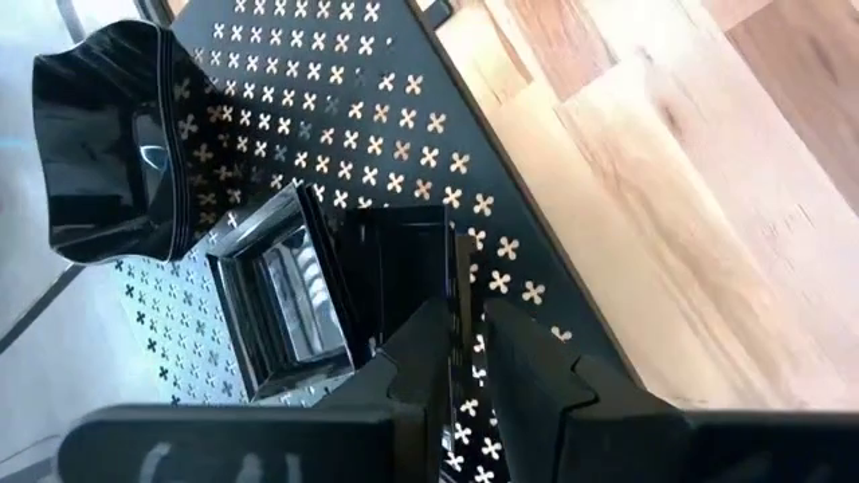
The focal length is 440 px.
(1) If someone blew on the lobed plate at (116, 141) from the side facing away from the middle of the photo, which way would it drift in the image, left or right?
Solution: Right.
(2) When adding a border on one side to centre the lobed plate at (116, 141), which side gets the border, left or right?
Solution: Left.
